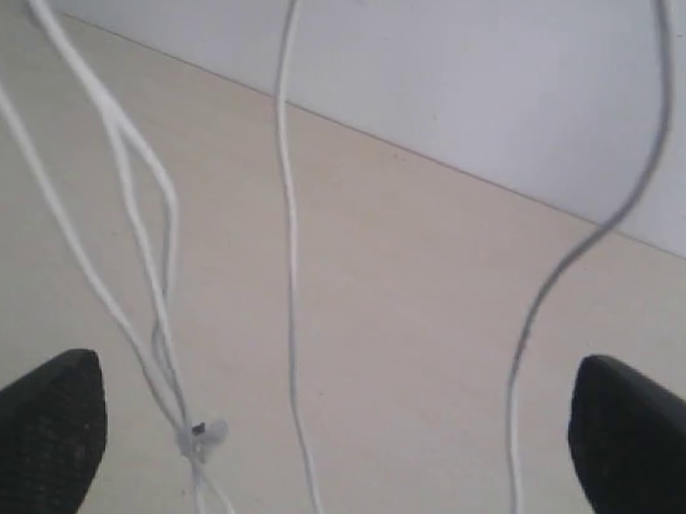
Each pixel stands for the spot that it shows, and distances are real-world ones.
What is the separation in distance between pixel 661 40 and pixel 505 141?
138 mm

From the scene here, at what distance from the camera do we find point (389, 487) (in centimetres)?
35.4

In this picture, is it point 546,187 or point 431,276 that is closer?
point 431,276

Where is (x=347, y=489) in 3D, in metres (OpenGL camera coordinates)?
(0.002, -0.131, -0.352)

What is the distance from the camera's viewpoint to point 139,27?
0.658 m

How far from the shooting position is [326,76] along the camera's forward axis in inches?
21.88

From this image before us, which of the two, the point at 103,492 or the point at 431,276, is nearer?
the point at 103,492

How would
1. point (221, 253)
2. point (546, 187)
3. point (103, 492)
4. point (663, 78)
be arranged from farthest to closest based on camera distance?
1. point (546, 187)
2. point (221, 253)
3. point (663, 78)
4. point (103, 492)

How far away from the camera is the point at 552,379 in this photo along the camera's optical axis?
0.404m

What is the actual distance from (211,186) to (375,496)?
11.32 inches

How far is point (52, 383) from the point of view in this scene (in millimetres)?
99

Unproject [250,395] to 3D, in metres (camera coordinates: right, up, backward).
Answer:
(-0.058, -0.087, -0.389)

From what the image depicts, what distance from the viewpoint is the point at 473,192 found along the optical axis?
52.2cm

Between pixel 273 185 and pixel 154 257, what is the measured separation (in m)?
0.120

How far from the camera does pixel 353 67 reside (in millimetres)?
533

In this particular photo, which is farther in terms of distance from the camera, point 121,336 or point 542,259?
point 542,259

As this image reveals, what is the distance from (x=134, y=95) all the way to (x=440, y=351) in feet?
1.310

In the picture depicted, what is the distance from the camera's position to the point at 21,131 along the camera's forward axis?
0.559 meters

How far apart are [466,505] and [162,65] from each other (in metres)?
0.519

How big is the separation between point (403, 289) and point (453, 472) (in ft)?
0.443

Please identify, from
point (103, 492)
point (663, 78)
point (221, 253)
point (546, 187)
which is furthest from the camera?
point (546, 187)

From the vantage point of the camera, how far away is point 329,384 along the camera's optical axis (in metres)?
0.396

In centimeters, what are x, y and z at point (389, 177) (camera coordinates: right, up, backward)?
(4.1, 7.0, -53.2)
